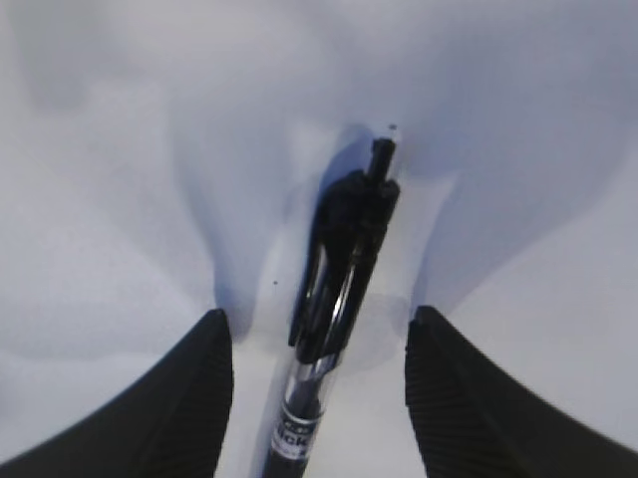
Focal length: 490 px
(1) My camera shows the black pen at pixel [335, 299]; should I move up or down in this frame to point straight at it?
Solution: That's a move up.
